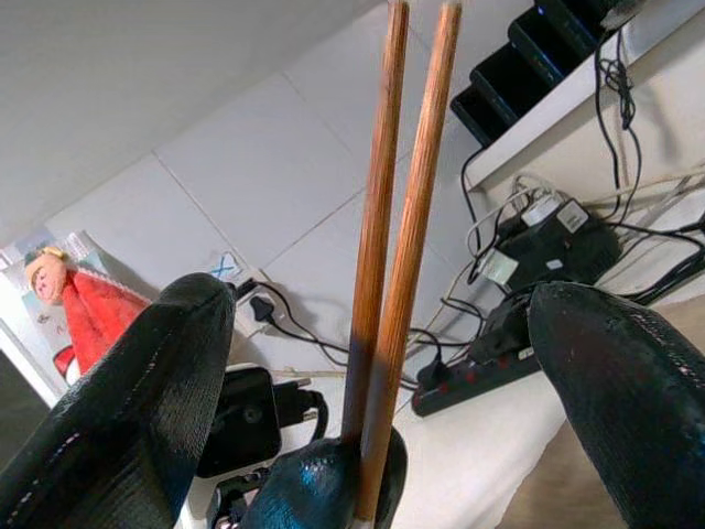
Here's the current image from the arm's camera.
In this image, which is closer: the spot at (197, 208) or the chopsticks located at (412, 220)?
chopsticks located at (412, 220)
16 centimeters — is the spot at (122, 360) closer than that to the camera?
Yes.
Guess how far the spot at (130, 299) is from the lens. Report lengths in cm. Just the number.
75
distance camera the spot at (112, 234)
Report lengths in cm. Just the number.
80
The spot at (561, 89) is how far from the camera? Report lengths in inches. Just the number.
22
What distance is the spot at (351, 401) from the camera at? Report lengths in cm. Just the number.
9
